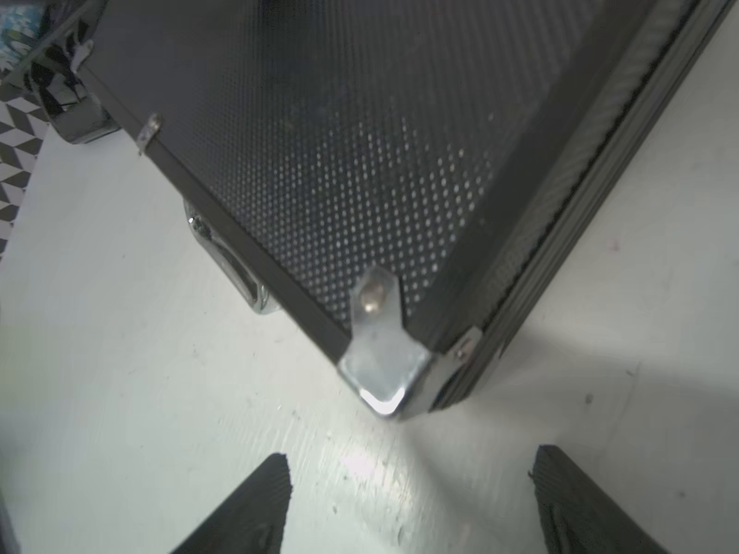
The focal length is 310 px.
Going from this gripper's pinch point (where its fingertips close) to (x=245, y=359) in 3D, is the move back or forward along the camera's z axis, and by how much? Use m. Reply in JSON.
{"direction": "forward", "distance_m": 0.081}

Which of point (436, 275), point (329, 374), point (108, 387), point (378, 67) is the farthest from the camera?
point (108, 387)

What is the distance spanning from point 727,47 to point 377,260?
131mm

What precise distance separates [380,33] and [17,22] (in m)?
0.462

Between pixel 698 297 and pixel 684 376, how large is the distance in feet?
0.071

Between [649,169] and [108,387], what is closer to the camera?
[649,169]

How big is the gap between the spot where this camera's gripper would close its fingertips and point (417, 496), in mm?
33

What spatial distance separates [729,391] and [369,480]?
116mm

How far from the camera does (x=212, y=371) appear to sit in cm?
18.5

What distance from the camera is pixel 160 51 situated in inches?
6.11

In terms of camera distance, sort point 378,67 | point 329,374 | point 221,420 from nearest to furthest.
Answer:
1. point 378,67
2. point 329,374
3. point 221,420

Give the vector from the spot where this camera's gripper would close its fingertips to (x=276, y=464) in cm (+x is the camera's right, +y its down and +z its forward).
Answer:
(-3.4, -0.4, -0.7)

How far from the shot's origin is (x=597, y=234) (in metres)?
0.102

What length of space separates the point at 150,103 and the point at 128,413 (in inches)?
7.42

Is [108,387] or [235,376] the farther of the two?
[108,387]

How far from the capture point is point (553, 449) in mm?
83

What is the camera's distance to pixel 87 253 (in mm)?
310

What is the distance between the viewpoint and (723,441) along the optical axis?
7.8cm

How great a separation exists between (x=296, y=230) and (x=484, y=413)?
8.7 centimetres

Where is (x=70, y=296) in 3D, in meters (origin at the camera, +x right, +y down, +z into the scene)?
(-0.288, 0.018, 0.307)

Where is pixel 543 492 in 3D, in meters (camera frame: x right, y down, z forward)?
(0.048, 0.055, 0.082)

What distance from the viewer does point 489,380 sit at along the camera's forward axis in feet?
0.359

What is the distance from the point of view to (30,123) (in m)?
0.485

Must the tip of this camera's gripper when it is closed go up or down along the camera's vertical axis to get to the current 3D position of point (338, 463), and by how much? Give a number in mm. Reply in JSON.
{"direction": "down", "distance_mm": 22}

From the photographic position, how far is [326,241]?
0.281 ft

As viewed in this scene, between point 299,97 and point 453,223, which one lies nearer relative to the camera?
point 453,223

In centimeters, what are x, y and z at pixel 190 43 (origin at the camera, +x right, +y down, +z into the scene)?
(-8.0, -9.7, 14.3)
